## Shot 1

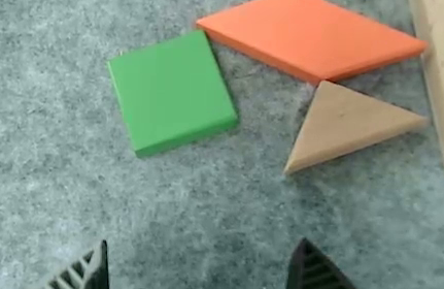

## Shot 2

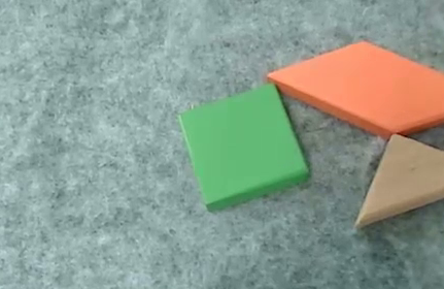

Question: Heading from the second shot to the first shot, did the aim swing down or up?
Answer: Down

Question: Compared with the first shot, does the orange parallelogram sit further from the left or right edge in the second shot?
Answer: Left

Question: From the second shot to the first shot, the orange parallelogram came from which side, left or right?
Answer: Right

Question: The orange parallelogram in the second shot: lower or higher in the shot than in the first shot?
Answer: Lower

